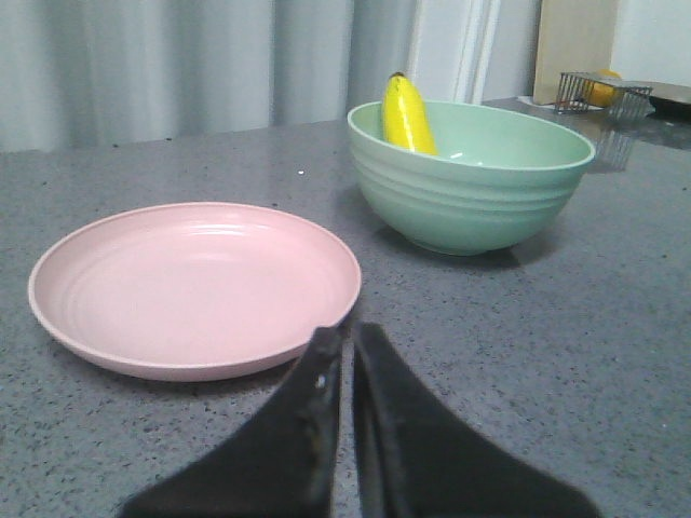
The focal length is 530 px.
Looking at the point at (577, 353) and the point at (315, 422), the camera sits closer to the point at (315, 422).
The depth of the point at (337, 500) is 23.5cm.
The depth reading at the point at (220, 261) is 39.3cm.
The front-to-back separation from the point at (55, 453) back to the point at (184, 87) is 42.2cm.
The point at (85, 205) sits 46.4cm from the camera.
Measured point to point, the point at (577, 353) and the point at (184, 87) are 53.7cm apart.
